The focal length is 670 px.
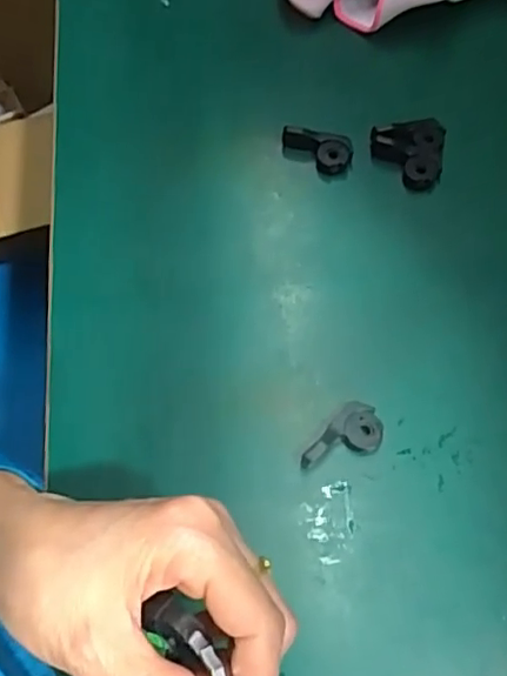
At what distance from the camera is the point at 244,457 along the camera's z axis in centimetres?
35.3

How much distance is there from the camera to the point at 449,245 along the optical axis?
0.391 meters

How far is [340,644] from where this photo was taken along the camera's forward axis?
0.310 m

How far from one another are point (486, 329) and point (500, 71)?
20.6cm

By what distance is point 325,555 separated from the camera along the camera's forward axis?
1.066 feet

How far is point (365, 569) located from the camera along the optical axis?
322mm

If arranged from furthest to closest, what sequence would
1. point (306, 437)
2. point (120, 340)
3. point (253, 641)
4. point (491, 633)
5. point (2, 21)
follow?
point (2, 21)
point (120, 340)
point (306, 437)
point (491, 633)
point (253, 641)

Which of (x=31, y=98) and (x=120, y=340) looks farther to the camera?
(x=31, y=98)

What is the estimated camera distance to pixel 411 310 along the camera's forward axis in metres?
0.374

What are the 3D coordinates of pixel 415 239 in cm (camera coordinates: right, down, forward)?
(9.7, -5.9, 39.4)

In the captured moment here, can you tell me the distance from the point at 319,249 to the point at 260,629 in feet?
0.811

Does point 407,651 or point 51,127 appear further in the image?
point 51,127

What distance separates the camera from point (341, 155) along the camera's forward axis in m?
0.418

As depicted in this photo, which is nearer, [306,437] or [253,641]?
[253,641]

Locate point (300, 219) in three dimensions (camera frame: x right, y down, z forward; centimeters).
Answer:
(2.9, -7.3, 40.7)

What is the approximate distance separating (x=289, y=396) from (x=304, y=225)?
0.362ft

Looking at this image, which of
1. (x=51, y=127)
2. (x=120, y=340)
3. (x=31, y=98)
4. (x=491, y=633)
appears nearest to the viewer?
(x=491, y=633)

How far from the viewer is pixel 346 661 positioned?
1.011 ft

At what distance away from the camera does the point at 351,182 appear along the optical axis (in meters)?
0.419

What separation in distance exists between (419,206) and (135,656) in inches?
12.07

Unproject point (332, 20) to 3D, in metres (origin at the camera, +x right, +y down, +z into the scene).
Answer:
(0.057, -0.227, 0.476)

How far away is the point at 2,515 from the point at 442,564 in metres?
0.208
